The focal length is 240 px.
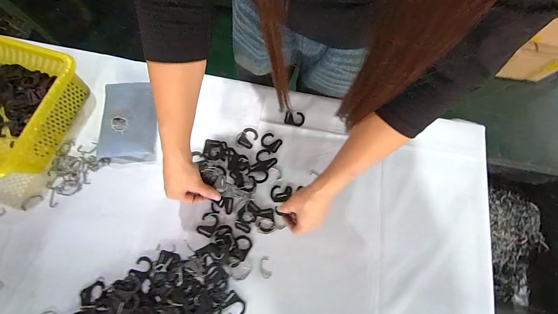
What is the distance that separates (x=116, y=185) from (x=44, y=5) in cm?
117.6

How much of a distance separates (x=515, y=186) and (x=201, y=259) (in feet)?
2.88

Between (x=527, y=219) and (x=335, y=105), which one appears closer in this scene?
(x=335, y=105)

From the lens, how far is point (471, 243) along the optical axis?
1.534 feet

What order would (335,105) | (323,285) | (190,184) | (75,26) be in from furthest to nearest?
(75,26)
(335,105)
(323,285)
(190,184)

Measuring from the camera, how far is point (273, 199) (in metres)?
0.49

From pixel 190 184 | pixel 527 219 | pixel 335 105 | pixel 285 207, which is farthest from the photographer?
pixel 527 219

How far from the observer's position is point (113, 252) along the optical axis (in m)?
0.45

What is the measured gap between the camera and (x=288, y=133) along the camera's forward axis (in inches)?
20.86

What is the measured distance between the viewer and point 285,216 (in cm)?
44.0

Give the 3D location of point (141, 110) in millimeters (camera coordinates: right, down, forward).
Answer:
(-282, -95, 495)

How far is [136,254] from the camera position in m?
0.45

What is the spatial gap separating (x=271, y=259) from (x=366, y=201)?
0.735ft

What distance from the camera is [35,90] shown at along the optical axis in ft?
1.72

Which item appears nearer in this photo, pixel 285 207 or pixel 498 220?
pixel 285 207

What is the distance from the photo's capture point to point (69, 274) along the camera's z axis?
43.8 cm

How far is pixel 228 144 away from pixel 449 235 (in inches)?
18.83

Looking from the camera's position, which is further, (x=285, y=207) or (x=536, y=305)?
(x=536, y=305)

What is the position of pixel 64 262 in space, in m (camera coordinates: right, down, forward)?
(-0.394, 0.193, 0.443)

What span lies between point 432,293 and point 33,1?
171.9 cm

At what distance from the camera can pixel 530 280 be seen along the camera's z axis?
60.3 centimetres

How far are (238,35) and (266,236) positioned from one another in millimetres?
414

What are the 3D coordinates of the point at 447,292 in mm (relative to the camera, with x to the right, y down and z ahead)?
(311, 250, 444)
